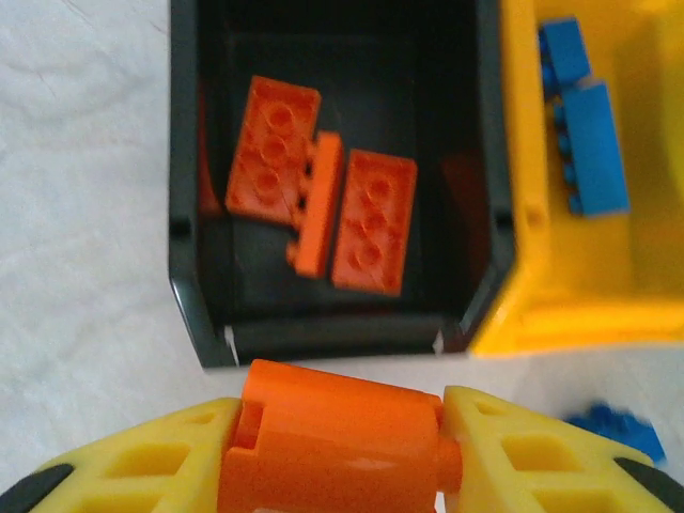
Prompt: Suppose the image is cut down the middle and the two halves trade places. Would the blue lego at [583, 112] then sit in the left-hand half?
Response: yes

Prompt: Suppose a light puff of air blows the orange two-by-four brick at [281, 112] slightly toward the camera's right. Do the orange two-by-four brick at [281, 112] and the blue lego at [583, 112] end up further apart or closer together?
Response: closer together

